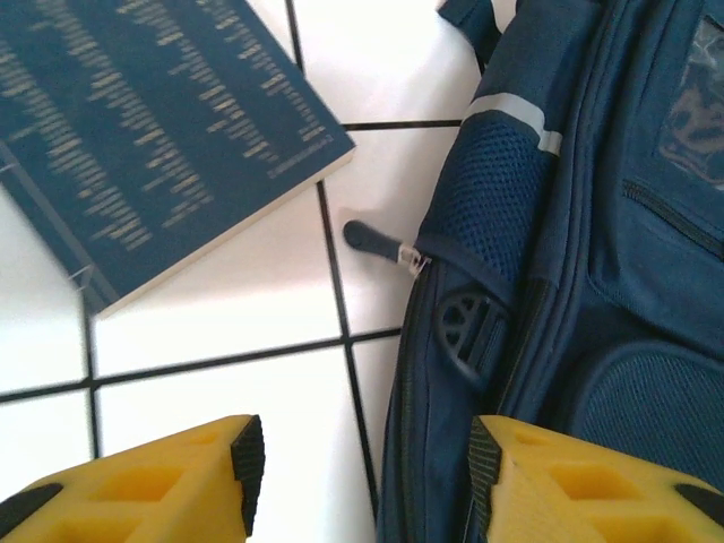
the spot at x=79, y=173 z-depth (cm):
17
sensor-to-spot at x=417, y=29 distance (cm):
24
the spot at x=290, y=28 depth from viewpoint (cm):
22
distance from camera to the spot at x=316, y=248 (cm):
20
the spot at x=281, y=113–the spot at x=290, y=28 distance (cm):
6
